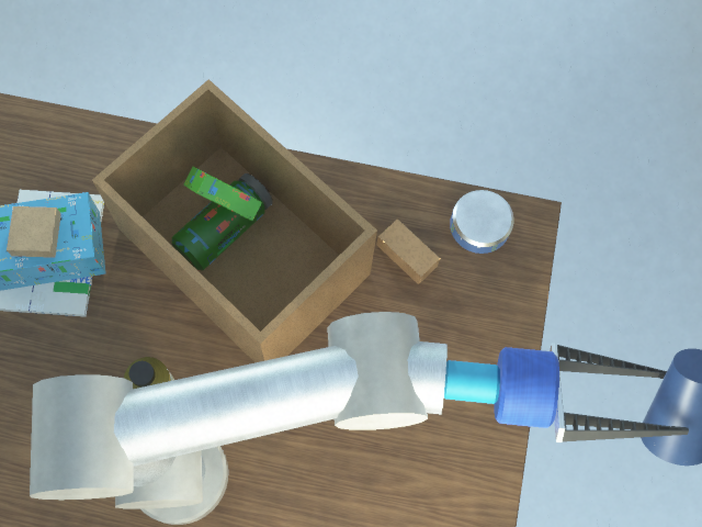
Q: Could you check which is nearer to the camera, the box located at (222, 193) or the cup located at (688, 407)?
A: the cup
Q: Which is the far one, the point at (691, 522) or the point at (6, 298)?
A: the point at (691, 522)
Q: The point at (122, 227) closer than 0.52m to the lens? Answer yes or no.
A: no
Q: At what distance from the camera does the point at (64, 87) appear?
A: 2.21m
Q: At what distance from the camera does the point at (252, 177) appear?
A: 1.28m
Q: Need depth of the point at (370, 438) from the camera.
A: 1.23m
Q: Estimate depth: the point at (480, 253).
A: 1.31m
